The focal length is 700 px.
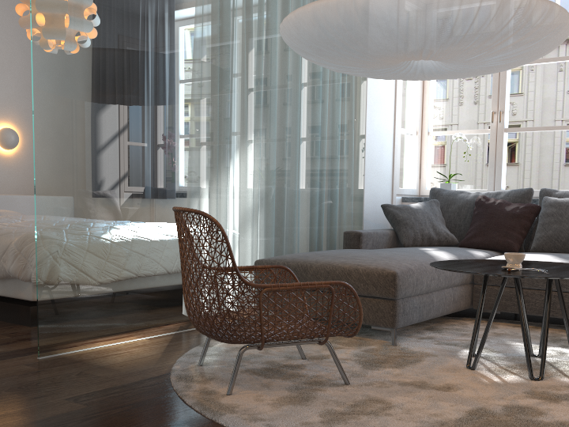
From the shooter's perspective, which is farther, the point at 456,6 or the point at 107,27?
the point at 107,27

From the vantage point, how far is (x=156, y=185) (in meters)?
3.80

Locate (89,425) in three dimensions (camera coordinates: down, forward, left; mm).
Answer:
(699, 2285, 645)

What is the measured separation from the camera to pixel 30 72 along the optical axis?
22.7 feet

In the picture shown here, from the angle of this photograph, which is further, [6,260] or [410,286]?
[6,260]

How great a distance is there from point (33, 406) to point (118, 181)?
1401mm

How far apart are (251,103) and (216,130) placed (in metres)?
0.36

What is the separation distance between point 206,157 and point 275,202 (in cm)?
69

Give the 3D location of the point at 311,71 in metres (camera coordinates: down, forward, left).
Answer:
(-0.97, 4.90, -0.19)

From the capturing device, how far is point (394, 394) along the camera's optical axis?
2.65 metres

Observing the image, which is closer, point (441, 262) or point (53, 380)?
point (53, 380)

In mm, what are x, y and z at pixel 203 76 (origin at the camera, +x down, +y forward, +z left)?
(-771, 4071, 456)

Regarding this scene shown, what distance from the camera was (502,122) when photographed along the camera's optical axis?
19.0 feet

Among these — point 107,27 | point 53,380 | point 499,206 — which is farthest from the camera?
point 499,206

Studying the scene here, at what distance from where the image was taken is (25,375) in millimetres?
2923

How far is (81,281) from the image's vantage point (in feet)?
11.2

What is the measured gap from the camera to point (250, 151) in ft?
14.5

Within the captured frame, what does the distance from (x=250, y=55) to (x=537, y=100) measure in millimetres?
61181

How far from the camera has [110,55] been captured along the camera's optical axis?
3.56 m

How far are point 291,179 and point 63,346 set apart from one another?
78.1 inches

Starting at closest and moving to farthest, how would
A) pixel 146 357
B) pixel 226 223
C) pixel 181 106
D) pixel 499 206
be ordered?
pixel 146 357
pixel 181 106
pixel 226 223
pixel 499 206

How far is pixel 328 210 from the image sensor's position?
511 cm

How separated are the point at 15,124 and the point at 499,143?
442 centimetres
